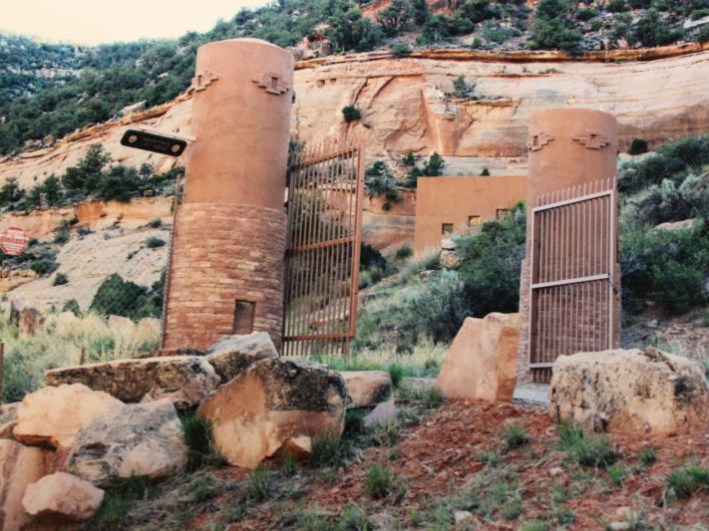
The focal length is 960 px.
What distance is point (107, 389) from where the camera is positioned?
28.4ft

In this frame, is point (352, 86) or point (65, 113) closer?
point (352, 86)

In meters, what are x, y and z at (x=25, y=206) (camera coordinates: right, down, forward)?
(-14.79, -2.65, 42.99)

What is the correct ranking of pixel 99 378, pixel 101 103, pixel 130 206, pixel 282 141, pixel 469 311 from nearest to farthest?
1. pixel 99 378
2. pixel 282 141
3. pixel 469 311
4. pixel 130 206
5. pixel 101 103

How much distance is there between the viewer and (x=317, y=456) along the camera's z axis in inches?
287

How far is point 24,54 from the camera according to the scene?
74048 millimetres

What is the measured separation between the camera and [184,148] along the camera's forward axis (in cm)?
1292

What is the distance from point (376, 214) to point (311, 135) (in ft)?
28.4

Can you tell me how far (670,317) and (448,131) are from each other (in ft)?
80.2

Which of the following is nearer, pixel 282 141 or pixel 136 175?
pixel 282 141

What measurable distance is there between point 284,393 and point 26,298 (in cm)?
2903

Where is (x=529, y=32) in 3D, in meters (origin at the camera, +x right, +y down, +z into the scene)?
(8.95, -11.97, 49.51)

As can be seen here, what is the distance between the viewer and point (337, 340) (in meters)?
12.4

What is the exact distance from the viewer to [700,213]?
72.3 ft

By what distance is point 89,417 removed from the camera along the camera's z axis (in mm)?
8179

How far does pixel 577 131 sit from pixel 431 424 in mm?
8626

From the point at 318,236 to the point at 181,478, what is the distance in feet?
18.9

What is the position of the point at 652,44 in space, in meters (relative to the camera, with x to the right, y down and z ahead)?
(13.60, -10.10, 44.16)

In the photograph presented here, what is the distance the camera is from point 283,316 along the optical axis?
12751 mm

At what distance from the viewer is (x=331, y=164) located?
514 inches

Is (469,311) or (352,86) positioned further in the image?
(352,86)

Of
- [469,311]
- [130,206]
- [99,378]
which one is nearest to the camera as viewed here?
[99,378]

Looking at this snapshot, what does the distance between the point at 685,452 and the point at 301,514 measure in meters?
2.45
